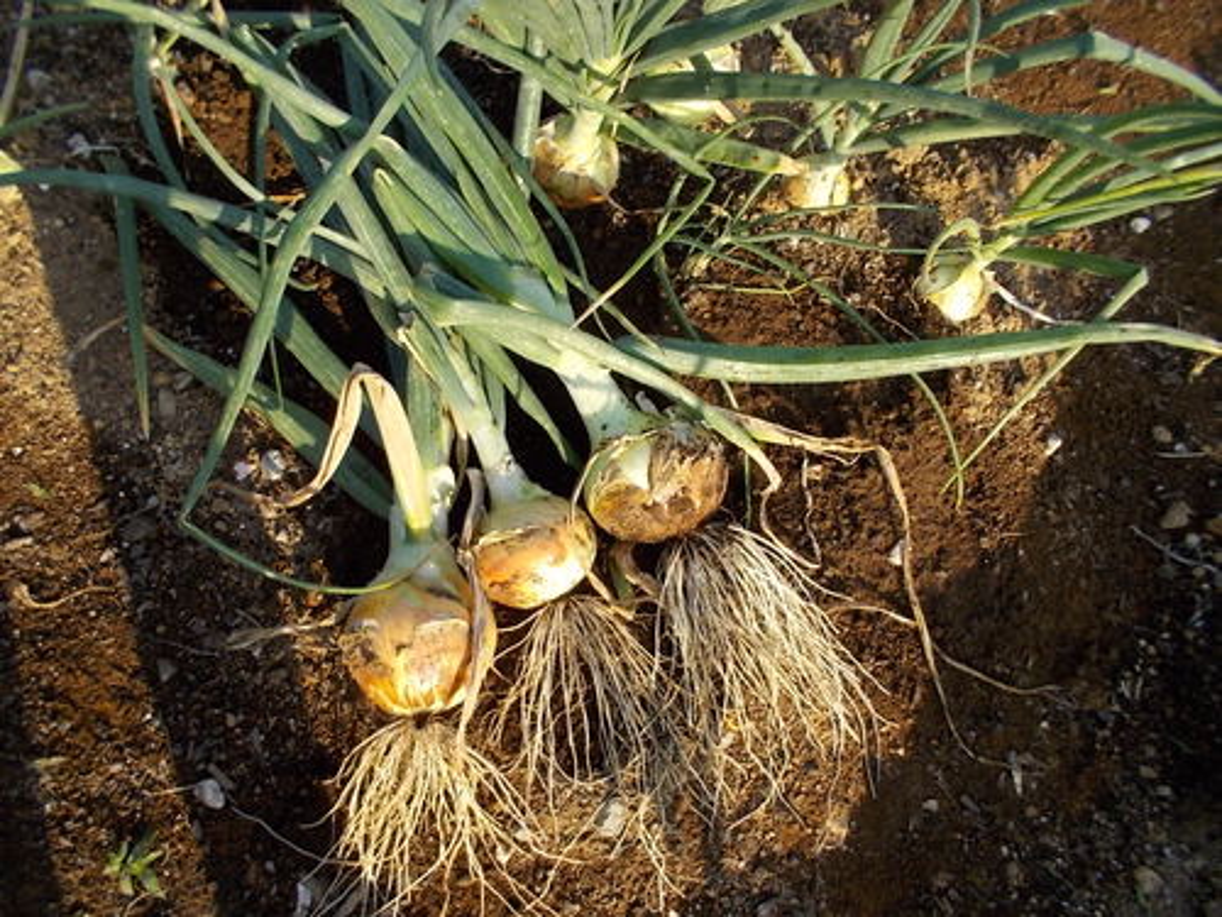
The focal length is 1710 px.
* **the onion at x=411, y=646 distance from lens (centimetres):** 81.0
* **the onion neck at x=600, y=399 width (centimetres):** 2.3
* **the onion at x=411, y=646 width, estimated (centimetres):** 7.5
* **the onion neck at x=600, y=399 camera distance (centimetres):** 86.7
